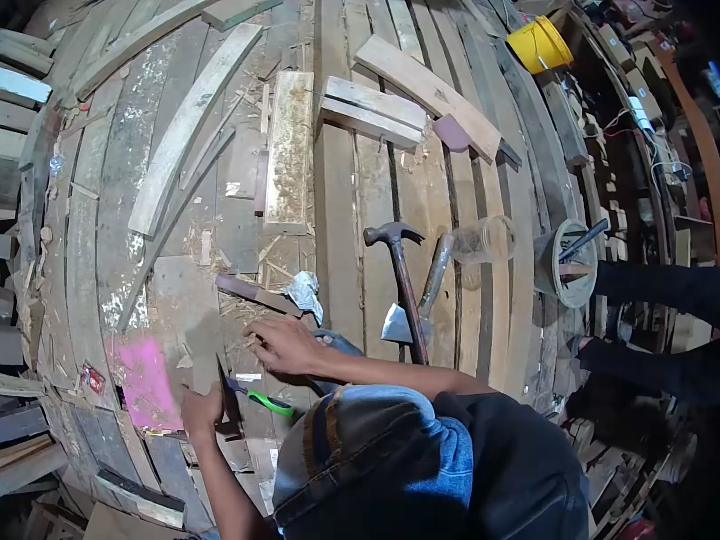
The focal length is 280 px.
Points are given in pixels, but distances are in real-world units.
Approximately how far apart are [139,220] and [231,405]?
526 millimetres

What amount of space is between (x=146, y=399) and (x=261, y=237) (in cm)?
57.3

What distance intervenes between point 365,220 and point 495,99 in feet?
2.523

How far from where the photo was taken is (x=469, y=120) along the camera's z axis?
0.634 m

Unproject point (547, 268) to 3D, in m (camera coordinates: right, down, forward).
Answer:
(0.601, -0.005, 0.735)

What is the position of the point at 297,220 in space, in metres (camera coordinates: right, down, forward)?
(-0.145, -0.117, 0.630)

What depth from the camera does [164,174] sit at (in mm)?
524

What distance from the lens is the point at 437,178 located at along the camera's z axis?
0.637m

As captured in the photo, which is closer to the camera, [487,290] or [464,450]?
[464,450]

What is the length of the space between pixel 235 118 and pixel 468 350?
0.862m

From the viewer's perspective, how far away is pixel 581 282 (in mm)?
751

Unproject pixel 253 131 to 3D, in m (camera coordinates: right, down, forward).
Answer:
(-0.270, -0.359, 0.610)

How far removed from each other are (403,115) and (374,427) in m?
0.603

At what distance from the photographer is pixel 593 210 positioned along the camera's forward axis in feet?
2.895

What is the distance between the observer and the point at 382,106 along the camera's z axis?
1.757 feet

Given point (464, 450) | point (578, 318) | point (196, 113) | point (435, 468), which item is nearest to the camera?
point (435, 468)

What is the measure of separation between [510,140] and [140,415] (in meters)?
1.492

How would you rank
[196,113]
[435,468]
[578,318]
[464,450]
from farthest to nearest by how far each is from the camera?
[578,318] → [196,113] → [464,450] → [435,468]

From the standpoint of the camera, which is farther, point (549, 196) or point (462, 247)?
point (549, 196)

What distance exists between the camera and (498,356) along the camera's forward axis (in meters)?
0.691

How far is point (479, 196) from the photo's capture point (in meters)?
0.692

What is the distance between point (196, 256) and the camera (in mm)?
585

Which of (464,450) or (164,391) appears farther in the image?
(164,391)
